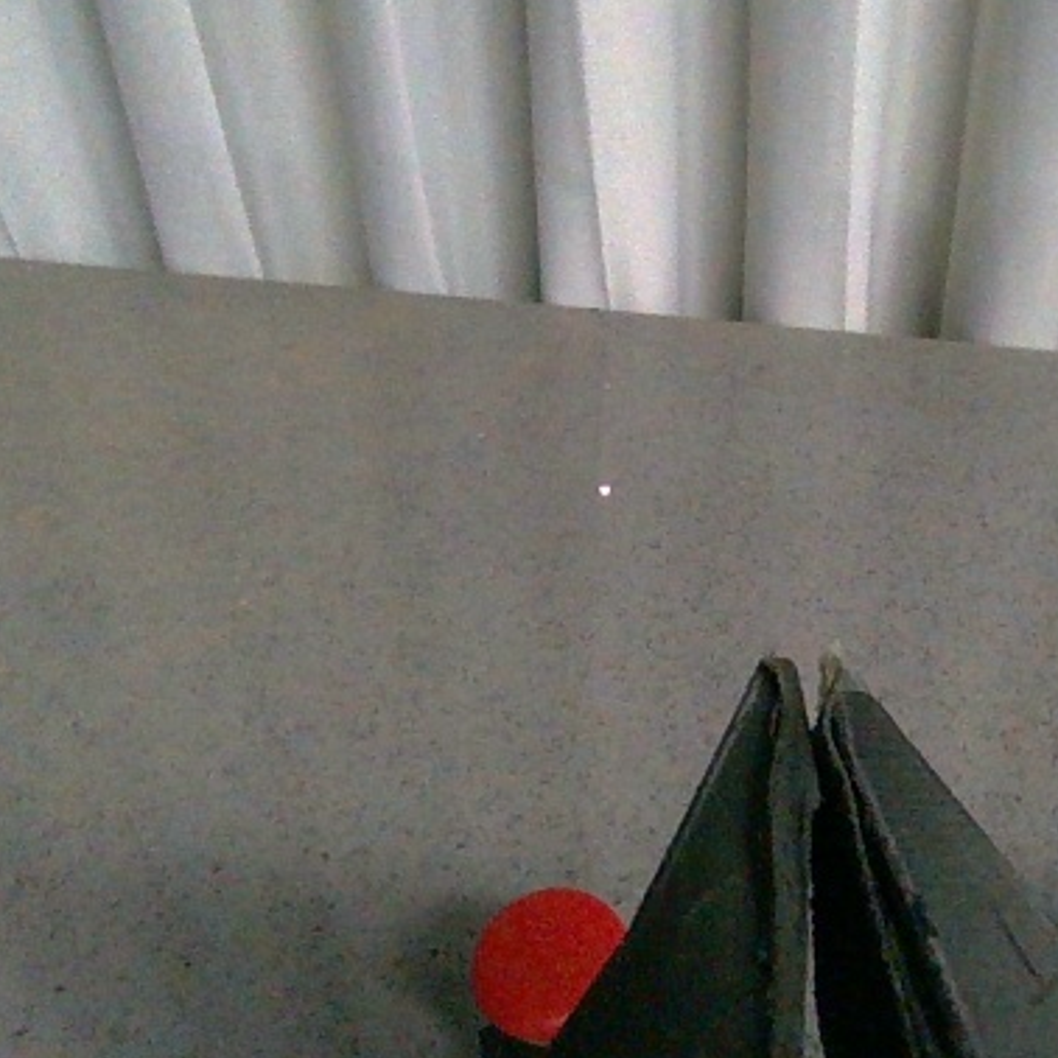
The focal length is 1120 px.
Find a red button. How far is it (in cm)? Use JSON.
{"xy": [547, 961], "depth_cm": 26.4}
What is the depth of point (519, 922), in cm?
27.3
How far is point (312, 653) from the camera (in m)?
0.464
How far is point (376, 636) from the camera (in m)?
0.473
